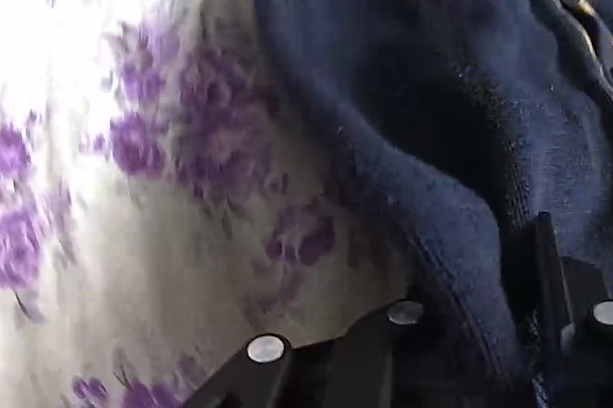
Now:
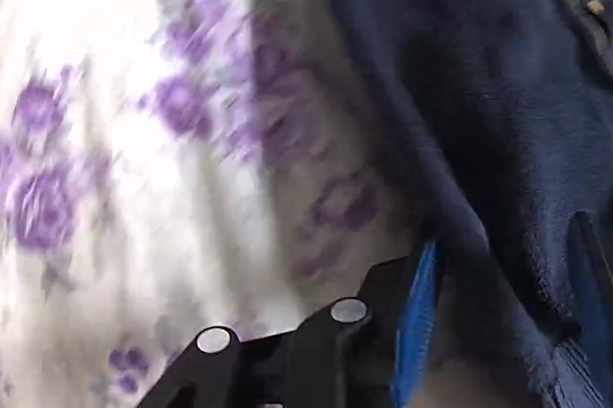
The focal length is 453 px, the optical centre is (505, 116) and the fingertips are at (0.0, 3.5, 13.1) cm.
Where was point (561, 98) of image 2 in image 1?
[542, 106]
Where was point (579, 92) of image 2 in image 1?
[561, 100]
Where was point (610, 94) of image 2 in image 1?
[594, 102]
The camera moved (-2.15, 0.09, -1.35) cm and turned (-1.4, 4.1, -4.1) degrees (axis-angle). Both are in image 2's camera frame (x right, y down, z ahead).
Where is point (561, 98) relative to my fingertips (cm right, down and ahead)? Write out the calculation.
Match in image 1: (542, 106)
Lens distortion: small
Without the rotation = (542, 106) rotated by (1.4, -4.1, 4.1) degrees = (511, 96)
Parallax in x = 511 - 561 = -50 px
Pixels from centre = 511 - 505 = 6 px
Depth = (focal length * move right - pixels from centre * move ahead) / parallax = (453 * (-2.15) - 6 * (-1.35)) / (-50) = (-973.95 - (-8.1)) / (-50) = -965.85 / (-50) = 19.3 cm
Right of the camera = (x - centre x) * depth / focal length = (561 - 505) * 19.3 / 453 = 2.4 cm
Down from the camera = (y - centre y) * depth / focal length = (98 - 116) * 19.3 / 453 = -0.8 cm
From the fingertips = (right, down, depth) - fingertips = (2.4, -0.8, 19.3) - (0.0, 3.5, 13.1) = (2.4, -4.3, 6.2) cm
Between the fingers? no
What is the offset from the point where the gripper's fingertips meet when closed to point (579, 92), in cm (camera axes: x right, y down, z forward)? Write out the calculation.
Match in image 1: (561, 100)
Lens distortion: small
Without the rotation = (561, 100) rotated by (1.4, -4.1, 4.1) degrees = (530, 92)
Parallax in x = 530 - 579 = -49 px
Pixels from centre = 530 - 505 = 25 px
Depth = (focal length * move right - pixels from centre * move ahead) / parallax = (453 * (-2.15) - 25 * (-1.35)) / (-49) = (-973.95 - (-33.75)) / (-49) = -940.2 / (-49) = 19.2 cm
Right of the camera = (x - centre x) * depth / focal length = (579 - 505) * 19.2 / 453 = 3.1 cm
Down from the camera = (y - centre y) * depth / focal length = (92 - 116) * 19.2 / 453 = -1.0 cm
From the fingertips = (right, down, depth) - fingertips = (3.1, -1.0, 19.2) - (0.0, 3.5, 13.1) = (3.1, -4.5, 6.1) cm
Between the fingers? no
